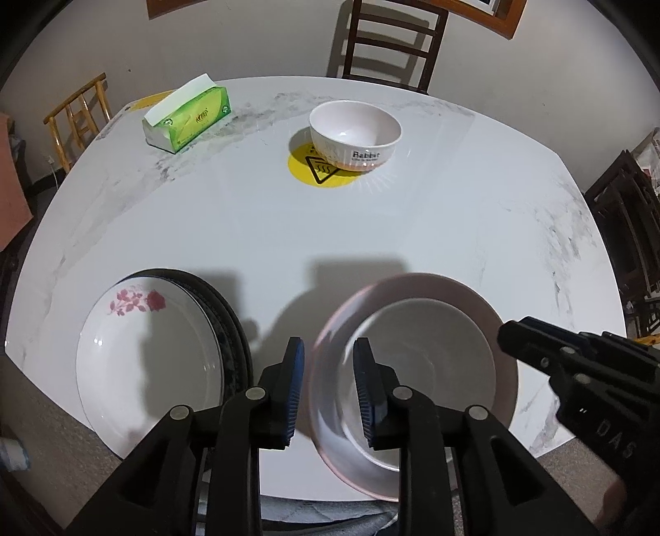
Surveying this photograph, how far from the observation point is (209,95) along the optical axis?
29.3 centimetres

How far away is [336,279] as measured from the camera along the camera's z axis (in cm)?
24.5

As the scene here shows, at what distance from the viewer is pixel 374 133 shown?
0.308 meters

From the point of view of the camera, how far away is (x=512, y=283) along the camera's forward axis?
0.854 feet

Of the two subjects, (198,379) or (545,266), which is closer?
(198,379)

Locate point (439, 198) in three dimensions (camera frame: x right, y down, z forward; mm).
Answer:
(146, -108, 301)

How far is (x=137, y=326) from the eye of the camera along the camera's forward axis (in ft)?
0.633

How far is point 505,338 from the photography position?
11.3 cm

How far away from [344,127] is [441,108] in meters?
0.306

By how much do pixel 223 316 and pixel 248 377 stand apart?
0.173 feet

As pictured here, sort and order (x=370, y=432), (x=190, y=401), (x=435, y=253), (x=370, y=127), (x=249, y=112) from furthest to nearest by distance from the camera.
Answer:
(x=249, y=112), (x=370, y=127), (x=435, y=253), (x=190, y=401), (x=370, y=432)

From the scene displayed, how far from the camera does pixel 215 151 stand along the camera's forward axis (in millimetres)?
310

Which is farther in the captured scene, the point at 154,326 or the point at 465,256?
the point at 465,256

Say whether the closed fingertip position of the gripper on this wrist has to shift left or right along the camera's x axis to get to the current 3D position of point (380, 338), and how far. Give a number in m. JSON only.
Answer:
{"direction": "right", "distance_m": 0.035}

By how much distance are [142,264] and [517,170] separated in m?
0.633

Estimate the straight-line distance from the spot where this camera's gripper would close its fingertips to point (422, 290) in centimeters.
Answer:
7.3

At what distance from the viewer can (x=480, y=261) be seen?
268 mm

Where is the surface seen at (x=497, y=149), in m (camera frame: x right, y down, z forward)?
(0.348, -0.271, 0.386)

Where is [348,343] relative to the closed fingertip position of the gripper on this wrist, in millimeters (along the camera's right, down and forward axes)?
(12, 2, 16)

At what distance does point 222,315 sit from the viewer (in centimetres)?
19.4

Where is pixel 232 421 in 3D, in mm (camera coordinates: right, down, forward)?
(-29, 42, 63)

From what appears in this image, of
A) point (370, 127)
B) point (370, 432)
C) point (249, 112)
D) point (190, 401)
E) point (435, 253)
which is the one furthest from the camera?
point (249, 112)

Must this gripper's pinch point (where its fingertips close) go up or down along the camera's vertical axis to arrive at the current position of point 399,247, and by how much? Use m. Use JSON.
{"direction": "up", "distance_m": 0.071}

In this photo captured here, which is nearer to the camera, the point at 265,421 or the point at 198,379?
the point at 265,421

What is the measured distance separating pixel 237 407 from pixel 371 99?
20.83 inches

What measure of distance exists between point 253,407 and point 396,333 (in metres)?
0.119

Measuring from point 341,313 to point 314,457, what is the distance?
13.7cm
